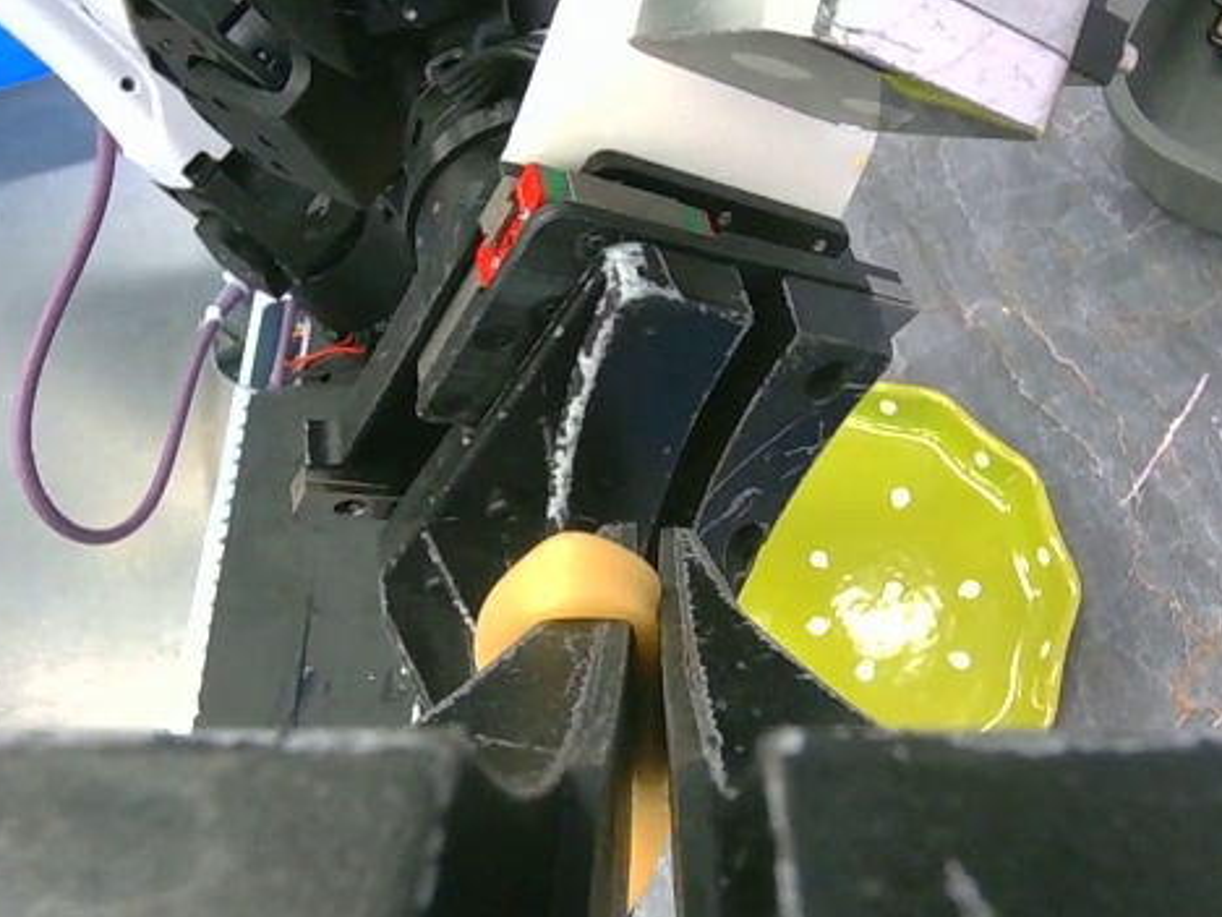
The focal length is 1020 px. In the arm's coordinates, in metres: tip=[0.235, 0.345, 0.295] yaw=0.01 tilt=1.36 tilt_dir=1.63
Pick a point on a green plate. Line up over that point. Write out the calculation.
Green plate: pixel (915, 578)
Where the gripper would land: (825, 806)
Gap right in the image ~ 0.044 m
Gap up in the image ~ 0.084 m
Image right, in the arm's axes = (cos(yaw), sin(yaw)) = (cos(0.01), sin(0.01)) = (1.000, 0.010)
Image up, in the arm's axes = (-sin(yaw), cos(yaw)) = (-0.010, 1.000)
Move = gap right * image right + gap up * image up = 0.044 * (1.000, 0.010) + 0.084 * (-0.010, 1.000) = (0.043, 0.084) m
New position = tip + move = (0.235, 0.345) + (0.043, 0.084) = (0.278, 0.429) m
Length of the move = sqrt(0.043**2 + 0.084**2) = 0.094 m
Lined up before the move (within 0.02 m)? 0.094 >= 0.02, so no
